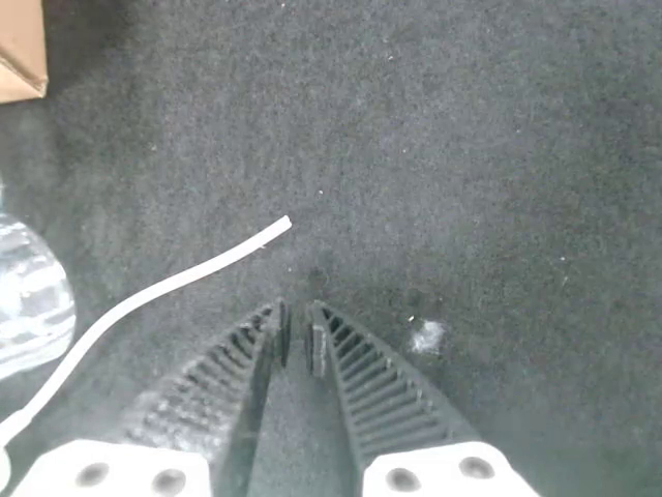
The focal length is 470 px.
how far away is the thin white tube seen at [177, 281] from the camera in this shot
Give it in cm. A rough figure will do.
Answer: 14 cm.
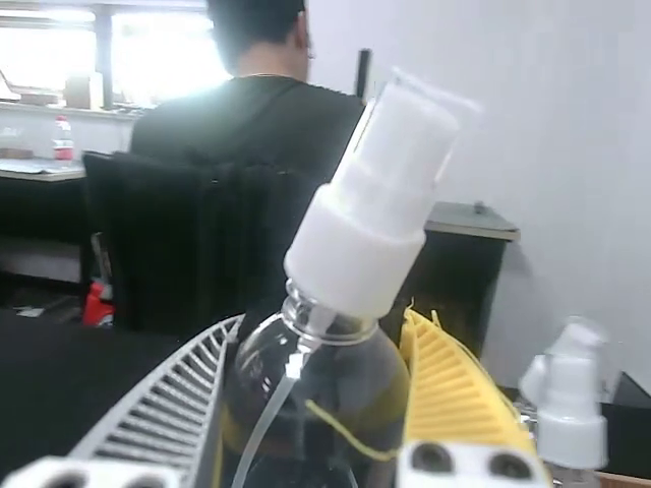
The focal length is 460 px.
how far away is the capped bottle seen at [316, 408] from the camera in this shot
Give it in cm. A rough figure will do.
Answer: 10 cm.
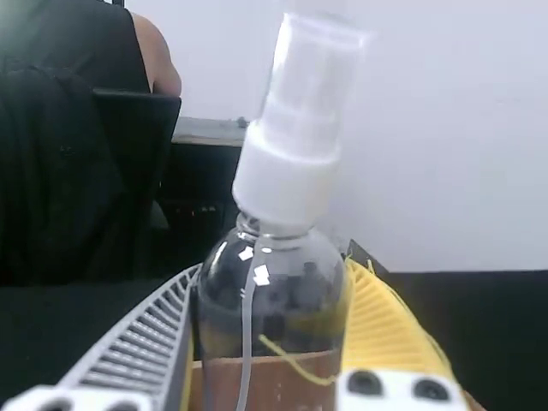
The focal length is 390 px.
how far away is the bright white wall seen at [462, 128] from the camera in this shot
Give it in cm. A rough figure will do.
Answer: 83 cm.
